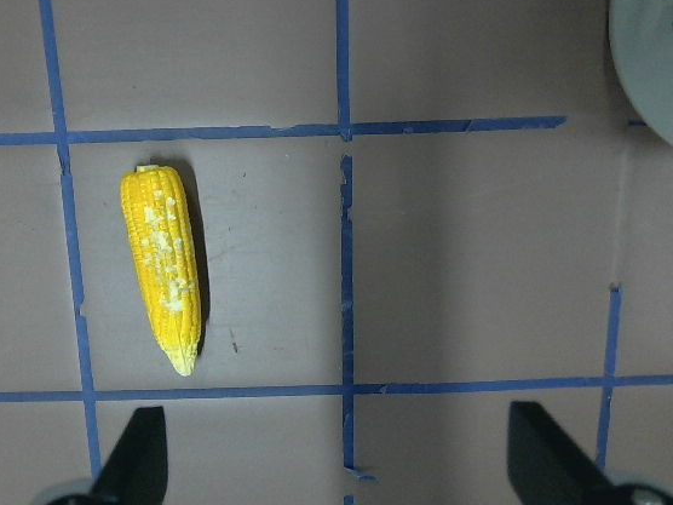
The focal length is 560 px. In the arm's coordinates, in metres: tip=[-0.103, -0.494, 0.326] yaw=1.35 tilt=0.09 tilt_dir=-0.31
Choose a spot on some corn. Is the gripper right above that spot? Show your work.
Corn: at (155, 208)
Where the gripper would land: (306, 207)
Gap right in the image ~ -0.121 m
Gap up in the image ~ 0.006 m
Image right, in the arm's axes = (cos(yaw), sin(yaw)) = (cos(1.35), sin(1.35)) = (0.219, 0.976)
Image up, in the arm's axes = (-sin(yaw), cos(yaw)) = (-0.976, 0.219)
Move = gap right * image right + gap up * image up = -0.121 * (0.219, 0.976) + 0.006 * (-0.976, 0.219) = (-0.032, -0.117) m
Goal = tip + move = (-0.103, -0.494) + (-0.032, -0.117) = (-0.135, -0.611) m
Length of the move = sqrt((-0.032)**2 + (-0.117)**2) = 0.121 m
Lined up (within 0.02 m)? 0.121 >= 0.02, so no
